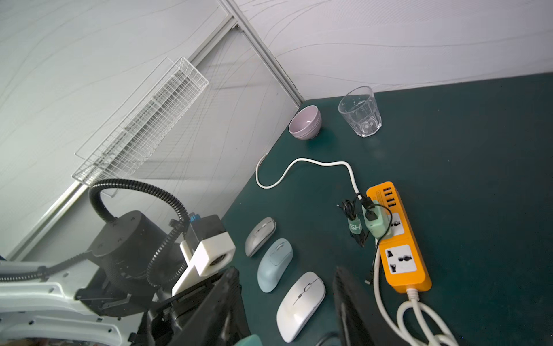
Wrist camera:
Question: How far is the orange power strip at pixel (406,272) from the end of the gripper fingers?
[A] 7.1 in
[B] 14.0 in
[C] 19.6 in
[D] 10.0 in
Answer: [D]

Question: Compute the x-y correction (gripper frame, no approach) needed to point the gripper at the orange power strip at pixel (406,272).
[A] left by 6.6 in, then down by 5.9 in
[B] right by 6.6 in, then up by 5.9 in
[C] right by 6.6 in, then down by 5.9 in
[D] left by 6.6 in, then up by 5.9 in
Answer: [C]

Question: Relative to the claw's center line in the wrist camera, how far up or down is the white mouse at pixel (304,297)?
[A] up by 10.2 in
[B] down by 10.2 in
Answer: [B]

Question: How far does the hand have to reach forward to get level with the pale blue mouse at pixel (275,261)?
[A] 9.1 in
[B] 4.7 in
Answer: [A]

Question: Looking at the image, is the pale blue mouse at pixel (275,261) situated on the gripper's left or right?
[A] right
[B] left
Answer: [B]

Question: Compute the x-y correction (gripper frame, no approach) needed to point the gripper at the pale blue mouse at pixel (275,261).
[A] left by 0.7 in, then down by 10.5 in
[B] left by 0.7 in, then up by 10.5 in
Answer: [A]

